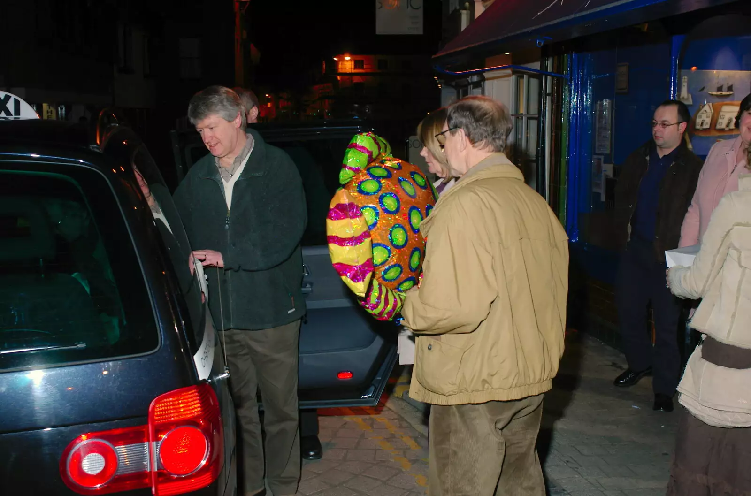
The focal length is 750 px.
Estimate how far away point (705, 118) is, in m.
6.59
